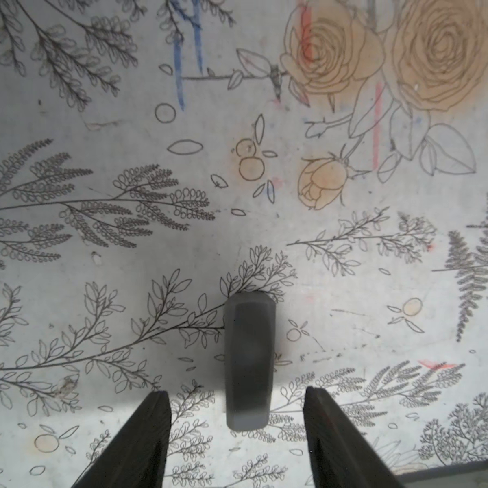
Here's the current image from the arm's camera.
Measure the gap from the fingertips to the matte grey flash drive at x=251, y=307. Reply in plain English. About 3.0 cm straight-line.
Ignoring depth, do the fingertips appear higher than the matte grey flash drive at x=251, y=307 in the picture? No.
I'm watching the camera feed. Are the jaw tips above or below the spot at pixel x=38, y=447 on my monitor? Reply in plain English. In the camera image, the jaw tips are above the spot at pixel x=38, y=447.
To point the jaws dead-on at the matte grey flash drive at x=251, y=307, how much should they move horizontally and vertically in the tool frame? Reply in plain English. Move the gripper 0.8 cm to the right and 2.3 cm up.
